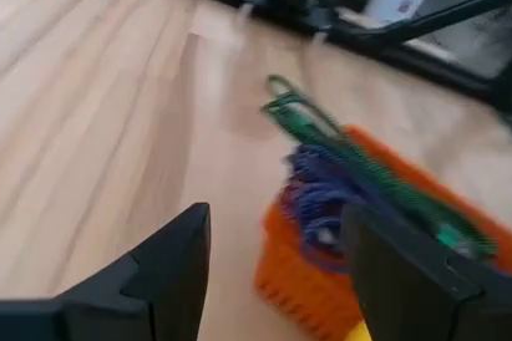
Whether the orange slotted plastic bin at (x=307, y=290) is to the gripper's right. -> yep
Range to the orange slotted plastic bin at (x=307, y=290), in millimeters? -> Roughly 212 millimeters.
